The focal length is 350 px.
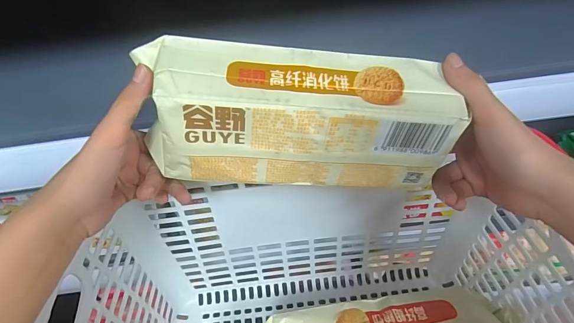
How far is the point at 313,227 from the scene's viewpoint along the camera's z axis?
1.350 feet

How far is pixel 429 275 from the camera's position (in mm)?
468

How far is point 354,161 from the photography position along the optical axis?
258mm

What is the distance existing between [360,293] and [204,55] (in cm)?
36.5

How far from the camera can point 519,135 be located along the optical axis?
0.23m

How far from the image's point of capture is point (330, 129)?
236 mm

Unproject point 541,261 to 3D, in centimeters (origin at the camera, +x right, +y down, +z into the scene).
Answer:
(23.3, 9.1, 32.1)

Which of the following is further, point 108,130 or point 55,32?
point 55,32

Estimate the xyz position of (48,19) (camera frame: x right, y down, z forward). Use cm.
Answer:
(-38.1, -22.6, 56.0)

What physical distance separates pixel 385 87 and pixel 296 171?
0.288 ft

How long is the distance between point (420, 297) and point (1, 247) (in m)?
0.36

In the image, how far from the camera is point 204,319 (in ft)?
1.47

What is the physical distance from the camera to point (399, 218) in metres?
0.41

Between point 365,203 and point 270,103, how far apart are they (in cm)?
20.7

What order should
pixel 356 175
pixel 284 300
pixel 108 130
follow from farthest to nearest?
pixel 284 300 > pixel 356 175 > pixel 108 130

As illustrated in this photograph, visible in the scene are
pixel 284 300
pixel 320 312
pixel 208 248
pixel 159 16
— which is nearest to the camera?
pixel 320 312

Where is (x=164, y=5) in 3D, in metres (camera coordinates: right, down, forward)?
(-0.219, -0.278, 0.628)

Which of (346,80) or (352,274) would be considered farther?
(352,274)

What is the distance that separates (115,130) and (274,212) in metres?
0.20

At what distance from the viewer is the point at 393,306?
0.36 metres

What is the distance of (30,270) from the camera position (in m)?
0.22

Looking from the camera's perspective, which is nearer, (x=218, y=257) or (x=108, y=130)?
(x=108, y=130)

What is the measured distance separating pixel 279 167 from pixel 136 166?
0.12m
